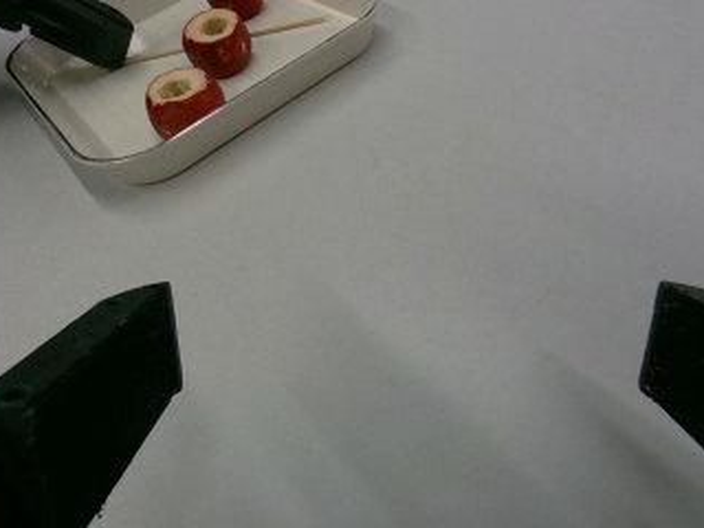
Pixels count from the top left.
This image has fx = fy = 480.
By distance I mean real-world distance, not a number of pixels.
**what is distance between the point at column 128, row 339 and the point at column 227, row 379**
About 6.3 centimetres, straight-line.

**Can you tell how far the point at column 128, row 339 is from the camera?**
It's about 7.4 centimetres away.

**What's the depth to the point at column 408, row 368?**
It's roughly 12.5 centimetres from the lens.

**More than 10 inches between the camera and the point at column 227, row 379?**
No.

